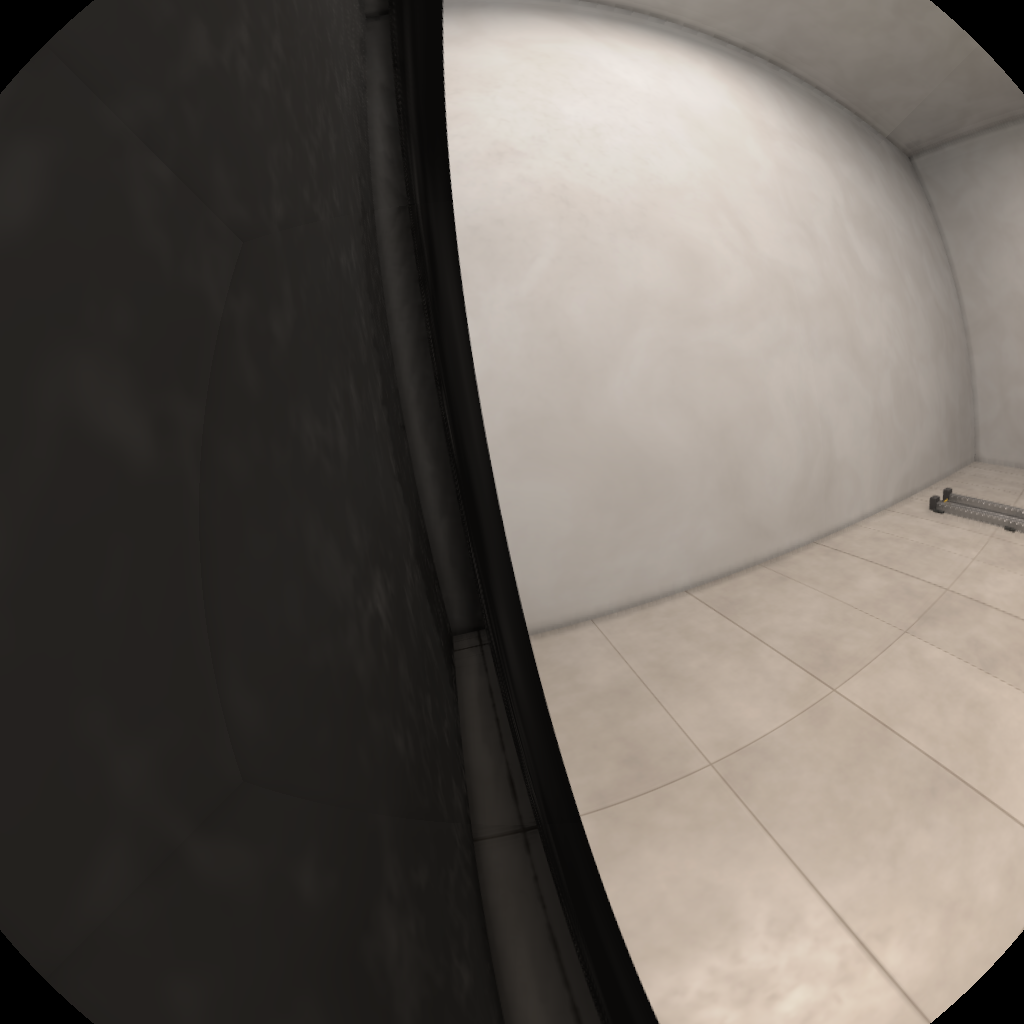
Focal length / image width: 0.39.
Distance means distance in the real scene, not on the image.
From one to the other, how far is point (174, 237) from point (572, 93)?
1495 millimetres

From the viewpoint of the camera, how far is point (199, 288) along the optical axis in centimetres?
11.7

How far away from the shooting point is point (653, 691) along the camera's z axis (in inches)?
29.15

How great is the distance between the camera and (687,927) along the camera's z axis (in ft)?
0.829

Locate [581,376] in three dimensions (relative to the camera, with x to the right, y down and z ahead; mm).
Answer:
(179, -348, 974)

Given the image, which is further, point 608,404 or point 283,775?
point 608,404

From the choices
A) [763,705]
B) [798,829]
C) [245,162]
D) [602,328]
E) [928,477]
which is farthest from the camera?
[928,477]

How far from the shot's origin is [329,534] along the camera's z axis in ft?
0.889

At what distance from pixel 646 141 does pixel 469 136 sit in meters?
0.589

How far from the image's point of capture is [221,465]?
137 millimetres

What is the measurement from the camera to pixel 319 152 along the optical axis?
0.974ft

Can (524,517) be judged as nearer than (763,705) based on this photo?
No

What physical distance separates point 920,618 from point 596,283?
49.09 inches

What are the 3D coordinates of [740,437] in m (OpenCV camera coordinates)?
(0.711, -0.232, 1.087)

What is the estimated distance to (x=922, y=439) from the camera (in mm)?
1321

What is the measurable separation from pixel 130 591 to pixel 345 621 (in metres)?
0.198

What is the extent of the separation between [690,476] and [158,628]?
1.183 m

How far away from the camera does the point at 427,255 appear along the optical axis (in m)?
0.052

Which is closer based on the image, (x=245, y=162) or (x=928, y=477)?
(x=245, y=162)

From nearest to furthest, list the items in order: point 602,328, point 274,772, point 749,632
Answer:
point 274,772, point 749,632, point 602,328

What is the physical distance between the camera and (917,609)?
63.9 centimetres

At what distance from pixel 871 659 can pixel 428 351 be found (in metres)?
1.327

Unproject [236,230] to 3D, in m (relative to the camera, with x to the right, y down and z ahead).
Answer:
(-0.153, -0.156, 0.144)
